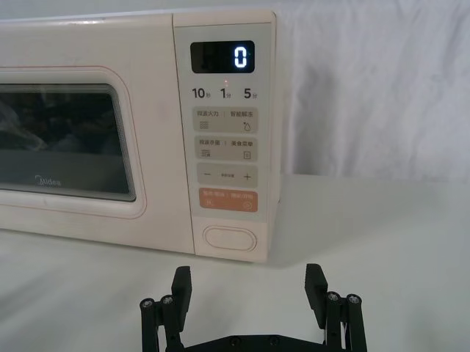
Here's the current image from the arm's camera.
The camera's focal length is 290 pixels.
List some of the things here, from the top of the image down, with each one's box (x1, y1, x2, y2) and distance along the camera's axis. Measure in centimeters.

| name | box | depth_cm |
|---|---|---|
| white curtain | [0, 0, 470, 182] | 54.7 |
| white microwave oven | [0, 10, 281, 261] | 27.4 |

